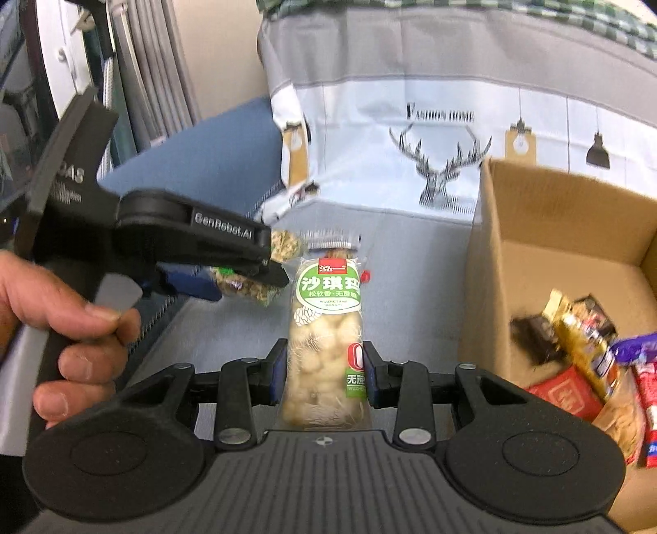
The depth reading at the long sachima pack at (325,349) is 0.122 metres.
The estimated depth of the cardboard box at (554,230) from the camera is 0.298 metres.
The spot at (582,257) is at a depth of 0.294 metres.
